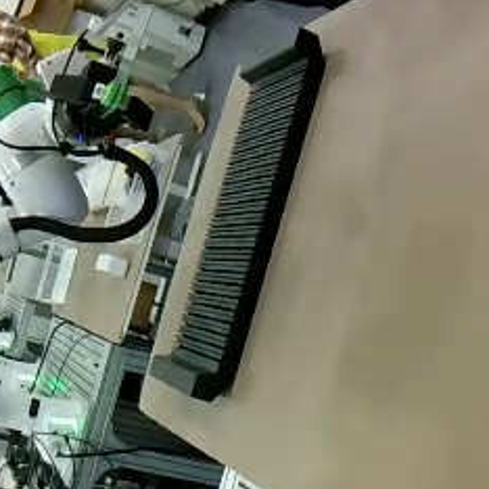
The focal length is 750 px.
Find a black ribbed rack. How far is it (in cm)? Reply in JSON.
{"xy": [199, 366], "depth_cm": 93.8}
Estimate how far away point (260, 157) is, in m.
0.960
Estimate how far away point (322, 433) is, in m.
0.704
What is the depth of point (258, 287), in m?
0.907
